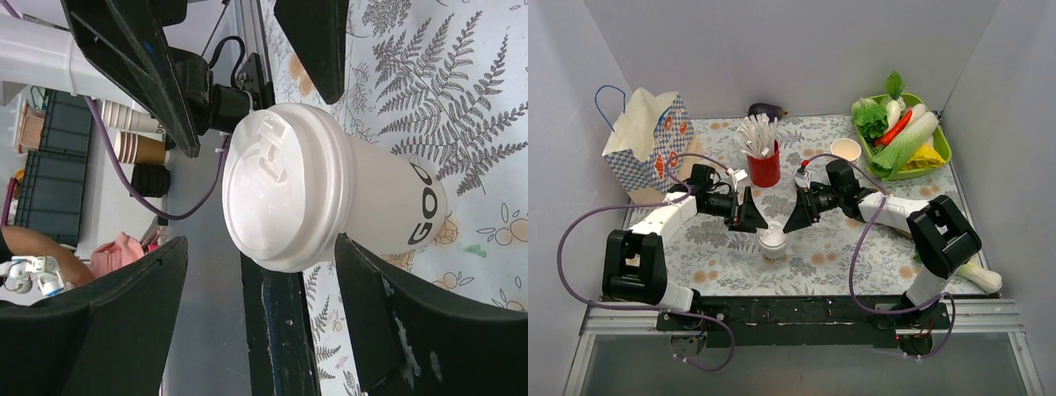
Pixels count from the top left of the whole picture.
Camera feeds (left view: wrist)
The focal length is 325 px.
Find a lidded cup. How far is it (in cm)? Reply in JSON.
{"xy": [330, 198], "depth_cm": 14.4}
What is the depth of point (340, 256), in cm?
14.1
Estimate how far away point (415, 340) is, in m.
0.072
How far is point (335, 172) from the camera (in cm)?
14.4
